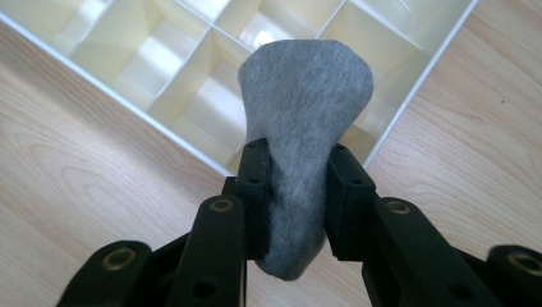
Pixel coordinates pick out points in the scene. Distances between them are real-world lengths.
distance from pixel (x=385, y=172) to pixel (x=207, y=99) = 14.9cm
range to the folded grey sock at (x=301, y=134) = 8.6cm
pixel (x=385, y=172) z-depth = 21.7cm
depth of pixel (x=216, y=46) = 19.4cm
pixel (x=207, y=99) distance from viewpoint = 21.4cm
distance camera to pixel (x=340, y=21) = 19.6cm
pixel (x=540, y=183) depth value = 22.2cm
